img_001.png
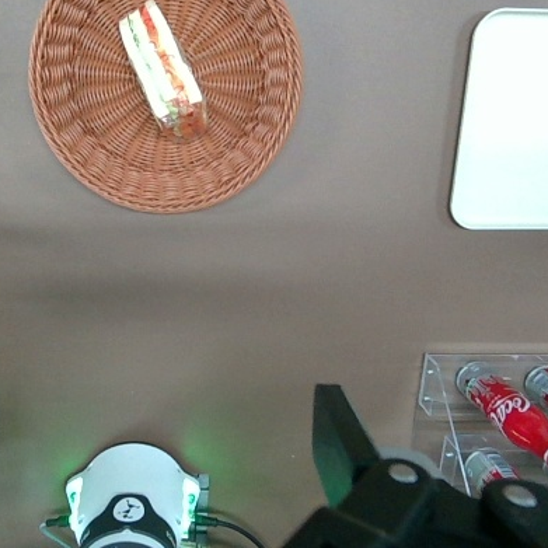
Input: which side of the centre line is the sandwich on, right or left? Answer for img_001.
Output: left
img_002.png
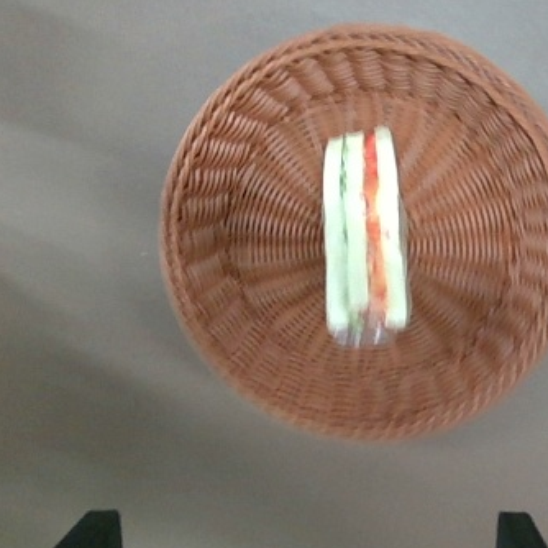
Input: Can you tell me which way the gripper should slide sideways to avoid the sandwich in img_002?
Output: left
